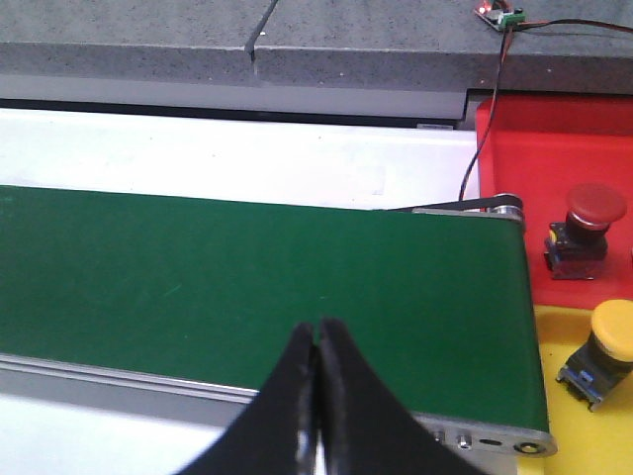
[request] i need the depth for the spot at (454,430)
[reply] It's about 261 millimeters away.
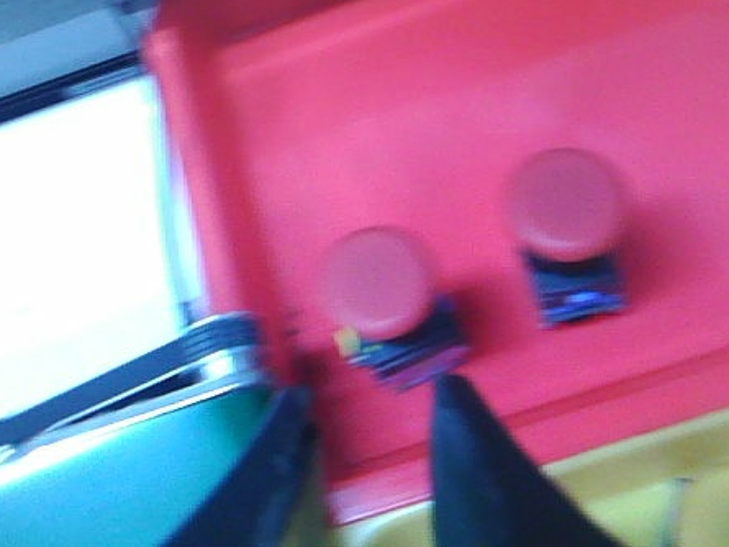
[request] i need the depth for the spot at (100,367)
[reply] It's about 349 millimeters away.
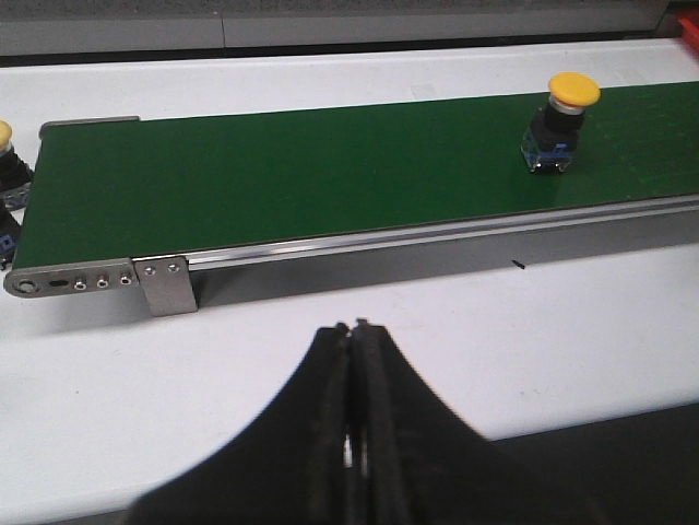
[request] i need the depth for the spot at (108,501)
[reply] It's about 331 millimeters away.
